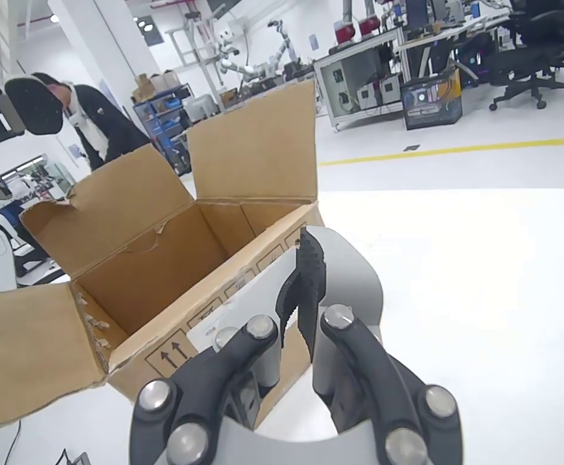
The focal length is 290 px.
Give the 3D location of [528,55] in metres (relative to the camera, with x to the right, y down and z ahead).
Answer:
(2.019, -1.482, 2.200)

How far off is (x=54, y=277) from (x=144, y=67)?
18.351ft

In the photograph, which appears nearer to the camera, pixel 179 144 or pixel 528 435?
pixel 528 435

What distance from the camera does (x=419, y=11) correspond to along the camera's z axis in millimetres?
2629

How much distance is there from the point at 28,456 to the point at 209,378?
1.79 m

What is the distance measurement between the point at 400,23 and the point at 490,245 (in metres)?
3.49

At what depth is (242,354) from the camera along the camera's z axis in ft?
0.27

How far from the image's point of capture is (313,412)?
271 millimetres

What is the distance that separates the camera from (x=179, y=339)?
232 mm

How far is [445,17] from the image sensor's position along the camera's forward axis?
3.04 metres

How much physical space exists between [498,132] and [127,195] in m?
2.55

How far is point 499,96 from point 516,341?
11.079 feet

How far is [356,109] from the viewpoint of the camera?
3.72 metres

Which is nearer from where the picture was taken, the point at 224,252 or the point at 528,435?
the point at 528,435

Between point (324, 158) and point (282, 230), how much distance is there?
3063mm

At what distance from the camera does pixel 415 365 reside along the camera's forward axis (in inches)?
10.89

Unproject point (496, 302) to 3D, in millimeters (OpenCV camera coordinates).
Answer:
(236, 77, 293)

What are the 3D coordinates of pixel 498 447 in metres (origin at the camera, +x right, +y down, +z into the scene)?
(0.166, 0.166, 0.191)

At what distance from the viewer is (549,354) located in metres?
0.23

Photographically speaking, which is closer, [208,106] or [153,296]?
[153,296]

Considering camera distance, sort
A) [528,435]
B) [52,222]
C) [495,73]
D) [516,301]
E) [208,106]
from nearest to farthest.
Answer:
[528,435]
[516,301]
[52,222]
[495,73]
[208,106]

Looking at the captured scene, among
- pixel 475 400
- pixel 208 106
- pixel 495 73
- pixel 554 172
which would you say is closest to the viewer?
pixel 475 400

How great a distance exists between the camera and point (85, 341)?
0.26 m
